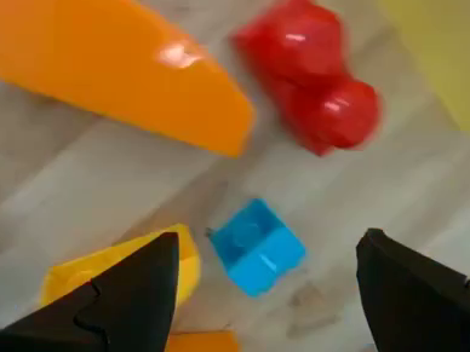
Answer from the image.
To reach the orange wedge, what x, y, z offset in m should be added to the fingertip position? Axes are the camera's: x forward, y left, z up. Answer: (0.012, 0.050, 0.057)
